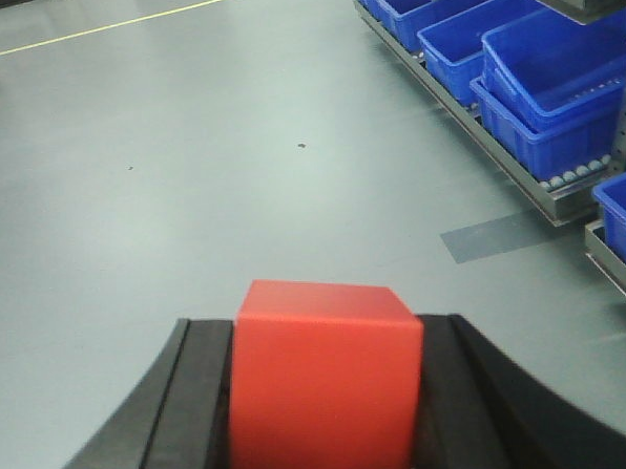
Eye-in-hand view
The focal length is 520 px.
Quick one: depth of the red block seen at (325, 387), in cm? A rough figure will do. 10 centimetres
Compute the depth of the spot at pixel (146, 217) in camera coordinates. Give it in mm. 1814 millimetres
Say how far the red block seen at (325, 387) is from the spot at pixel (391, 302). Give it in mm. 26 millimetres
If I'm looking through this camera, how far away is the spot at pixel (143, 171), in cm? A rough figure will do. 203 centimetres
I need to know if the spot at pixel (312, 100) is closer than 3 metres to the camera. Yes
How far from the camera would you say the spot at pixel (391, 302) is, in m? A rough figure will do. 0.11 metres
